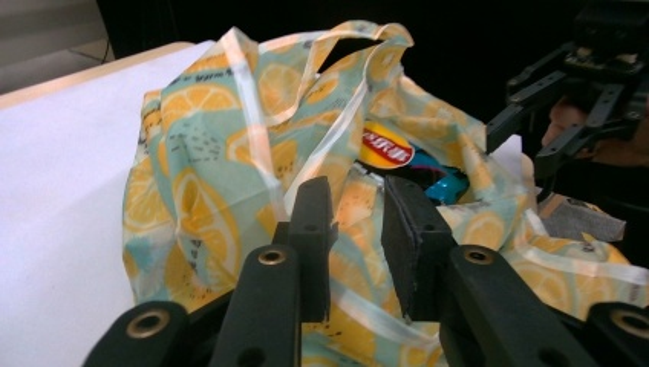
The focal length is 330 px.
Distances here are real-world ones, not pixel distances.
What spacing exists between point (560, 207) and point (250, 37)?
5.108 feet

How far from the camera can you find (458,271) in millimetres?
65

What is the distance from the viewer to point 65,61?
1.63 meters

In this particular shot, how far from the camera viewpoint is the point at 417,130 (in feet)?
0.89

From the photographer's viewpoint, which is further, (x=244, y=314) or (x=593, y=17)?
(x=593, y=17)

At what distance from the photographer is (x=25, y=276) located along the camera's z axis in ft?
0.68

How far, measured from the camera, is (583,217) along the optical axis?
1.46m

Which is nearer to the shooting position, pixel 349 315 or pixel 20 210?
pixel 349 315

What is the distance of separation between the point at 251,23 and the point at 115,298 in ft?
4.44

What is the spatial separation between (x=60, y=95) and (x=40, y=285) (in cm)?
25.8

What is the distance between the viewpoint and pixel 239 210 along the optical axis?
0.506 ft

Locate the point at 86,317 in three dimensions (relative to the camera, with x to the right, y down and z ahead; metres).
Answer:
(-0.140, 0.078, 0.193)

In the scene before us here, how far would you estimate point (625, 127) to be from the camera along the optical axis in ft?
0.74

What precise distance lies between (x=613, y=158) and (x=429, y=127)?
0.20 meters

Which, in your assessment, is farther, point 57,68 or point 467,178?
point 57,68

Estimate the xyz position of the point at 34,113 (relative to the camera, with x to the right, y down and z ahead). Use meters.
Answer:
(-0.294, -0.071, 0.334)

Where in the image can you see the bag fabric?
(199, 201)

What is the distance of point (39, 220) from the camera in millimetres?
238
